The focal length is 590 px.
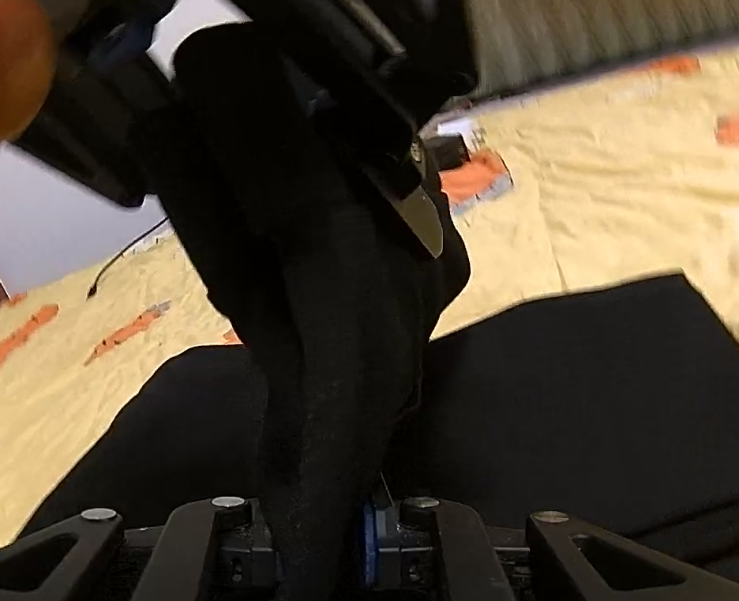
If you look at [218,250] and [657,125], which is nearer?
[218,250]

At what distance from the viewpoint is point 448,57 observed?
107 mm

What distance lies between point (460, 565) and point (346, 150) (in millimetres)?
94

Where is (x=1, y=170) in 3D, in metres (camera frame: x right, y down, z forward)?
(-0.899, -0.339, 1.228)

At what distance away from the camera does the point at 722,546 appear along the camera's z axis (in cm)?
12.8

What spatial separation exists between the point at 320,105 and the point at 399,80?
0.02 metres

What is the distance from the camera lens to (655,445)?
171 millimetres

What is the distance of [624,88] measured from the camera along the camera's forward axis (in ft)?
2.32

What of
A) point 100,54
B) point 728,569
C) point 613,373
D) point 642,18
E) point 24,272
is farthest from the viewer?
point 24,272

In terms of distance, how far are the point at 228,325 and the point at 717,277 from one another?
1.064 ft

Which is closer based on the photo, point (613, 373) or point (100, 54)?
point (100, 54)

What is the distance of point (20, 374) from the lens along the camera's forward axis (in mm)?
517

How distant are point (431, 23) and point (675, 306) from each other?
7.26 inches

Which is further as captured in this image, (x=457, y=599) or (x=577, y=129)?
(x=577, y=129)

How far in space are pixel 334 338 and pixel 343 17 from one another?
0.07 meters

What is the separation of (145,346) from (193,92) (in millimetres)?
376

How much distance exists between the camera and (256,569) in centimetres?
9.3

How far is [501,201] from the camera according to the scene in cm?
45.5

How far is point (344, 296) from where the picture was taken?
0.13m

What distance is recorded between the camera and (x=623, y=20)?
1.10m

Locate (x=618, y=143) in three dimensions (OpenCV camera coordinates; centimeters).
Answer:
(22.6, -14.4, 48.9)

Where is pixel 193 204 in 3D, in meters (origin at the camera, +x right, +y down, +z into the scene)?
(-0.040, -0.022, 0.130)

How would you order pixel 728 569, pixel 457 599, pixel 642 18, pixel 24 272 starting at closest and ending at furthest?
pixel 457 599
pixel 728 569
pixel 642 18
pixel 24 272
